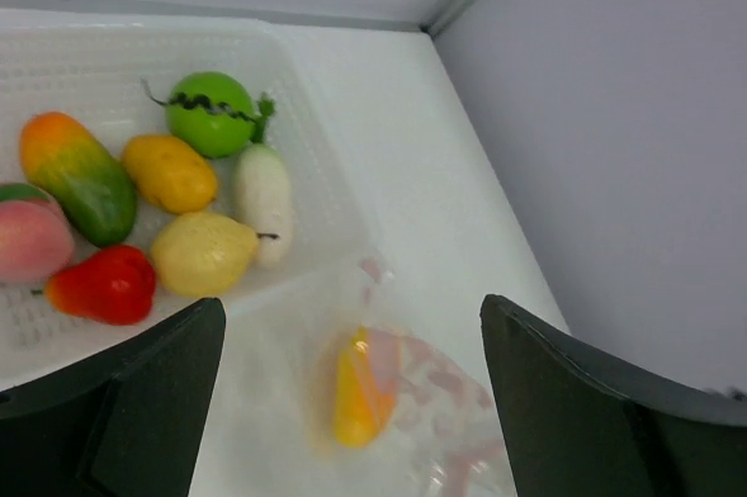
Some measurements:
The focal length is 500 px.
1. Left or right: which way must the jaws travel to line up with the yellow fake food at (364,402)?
The yellow fake food at (364,402)? right.
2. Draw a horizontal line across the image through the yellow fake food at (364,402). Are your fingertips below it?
No.
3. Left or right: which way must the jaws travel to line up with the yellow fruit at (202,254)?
The yellow fruit at (202,254)? left.
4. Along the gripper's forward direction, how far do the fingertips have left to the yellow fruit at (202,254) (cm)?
It's 17.2 centimeters.
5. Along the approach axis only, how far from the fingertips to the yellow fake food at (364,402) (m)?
I'd say 0.108 meters.
